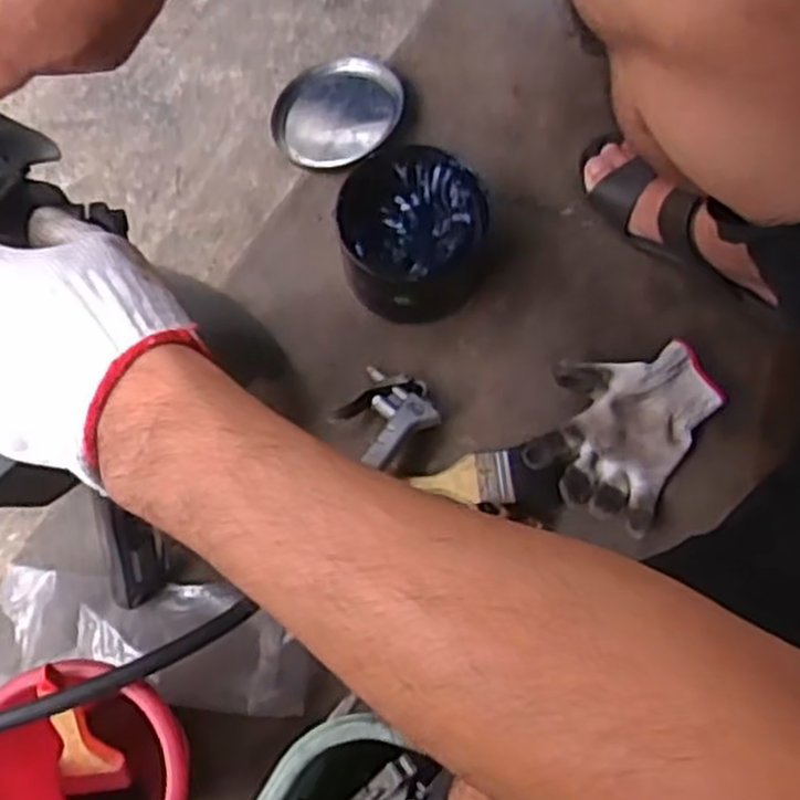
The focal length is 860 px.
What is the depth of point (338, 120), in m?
0.800
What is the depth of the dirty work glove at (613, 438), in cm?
69.8
